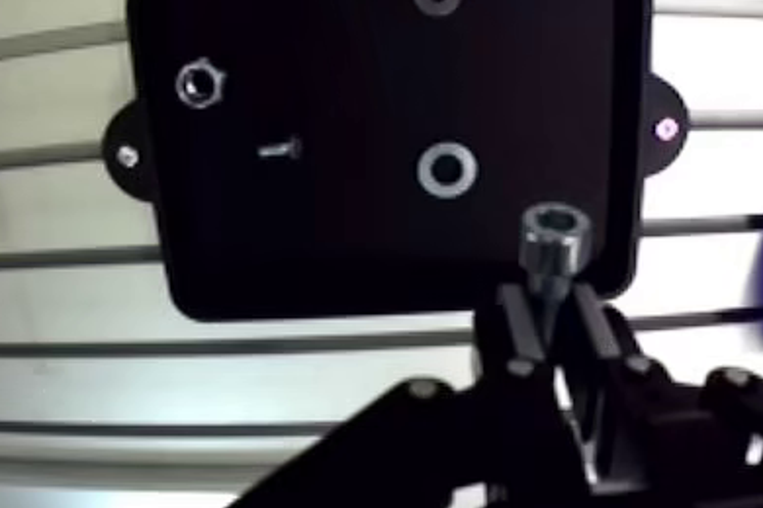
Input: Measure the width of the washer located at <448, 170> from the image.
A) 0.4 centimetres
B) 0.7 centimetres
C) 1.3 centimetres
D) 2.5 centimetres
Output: D
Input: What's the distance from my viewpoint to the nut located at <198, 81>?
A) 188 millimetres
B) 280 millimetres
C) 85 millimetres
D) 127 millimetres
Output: B
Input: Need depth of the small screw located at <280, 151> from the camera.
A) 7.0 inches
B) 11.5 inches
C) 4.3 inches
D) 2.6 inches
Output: B
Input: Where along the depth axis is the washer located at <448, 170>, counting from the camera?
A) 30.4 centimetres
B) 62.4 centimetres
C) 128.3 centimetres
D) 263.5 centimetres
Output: A
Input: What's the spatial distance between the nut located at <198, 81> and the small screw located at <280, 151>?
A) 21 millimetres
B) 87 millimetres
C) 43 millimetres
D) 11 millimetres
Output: C
